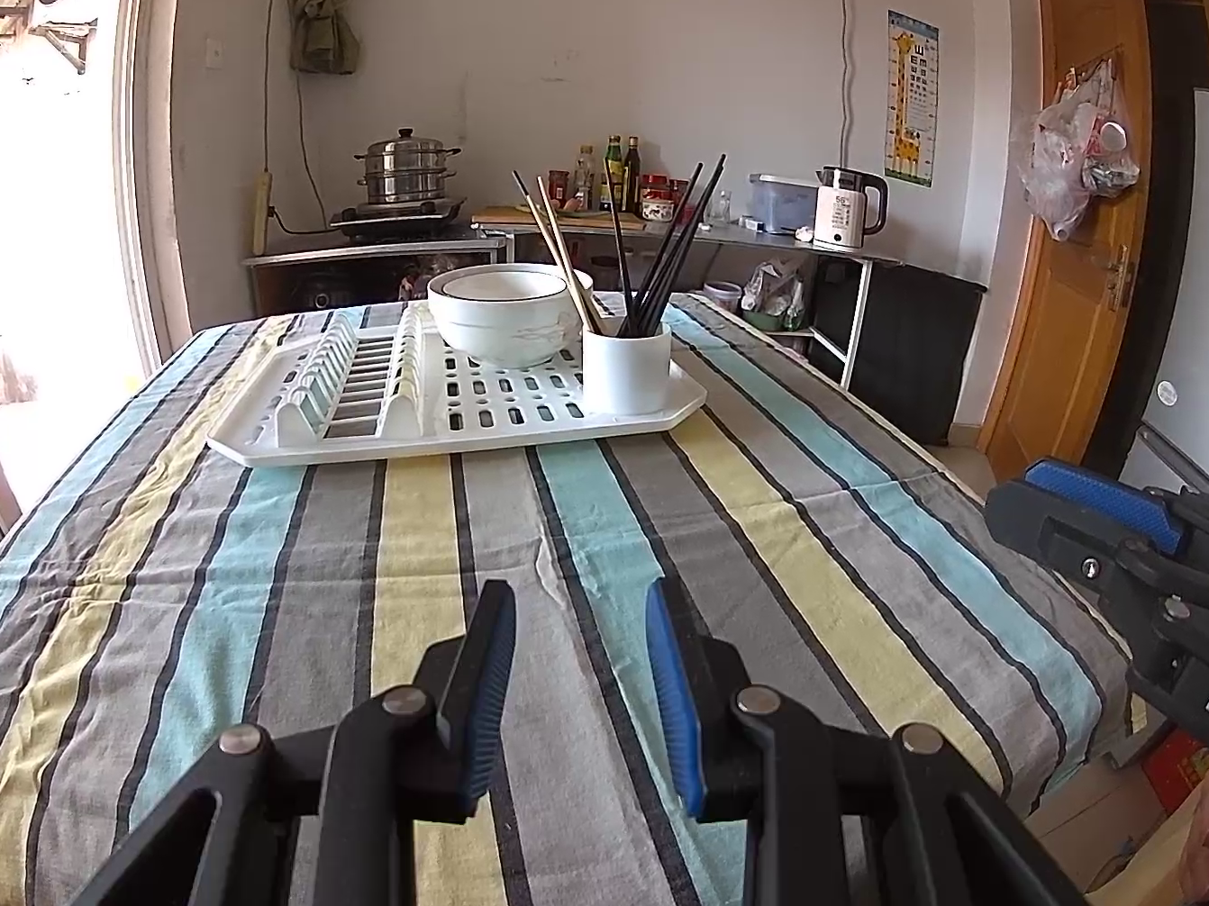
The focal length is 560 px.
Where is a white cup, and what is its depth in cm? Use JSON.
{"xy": [628, 371], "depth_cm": 39.6}
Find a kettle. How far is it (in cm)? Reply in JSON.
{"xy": [843, 187], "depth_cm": 126.2}
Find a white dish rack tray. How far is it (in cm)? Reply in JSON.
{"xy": [342, 395], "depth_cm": 44.4}
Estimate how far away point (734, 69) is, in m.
1.46
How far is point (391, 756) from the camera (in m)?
0.06
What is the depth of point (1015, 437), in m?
1.56
